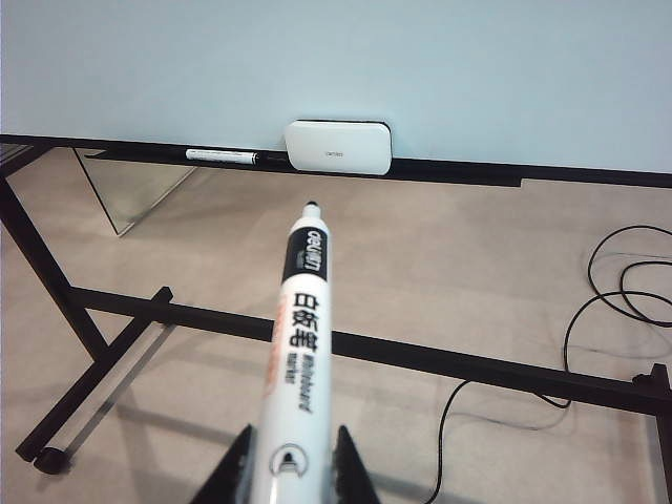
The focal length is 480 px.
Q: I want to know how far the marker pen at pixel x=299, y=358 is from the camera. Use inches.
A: 4.3 in
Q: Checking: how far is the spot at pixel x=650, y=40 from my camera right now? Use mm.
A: 414 mm
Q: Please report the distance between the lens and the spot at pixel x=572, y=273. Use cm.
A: 135.0 cm
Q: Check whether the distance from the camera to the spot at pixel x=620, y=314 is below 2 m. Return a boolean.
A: True
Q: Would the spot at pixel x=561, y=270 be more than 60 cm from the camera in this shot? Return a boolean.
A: True
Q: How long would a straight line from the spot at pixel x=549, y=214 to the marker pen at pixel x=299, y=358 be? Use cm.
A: 163.4 cm
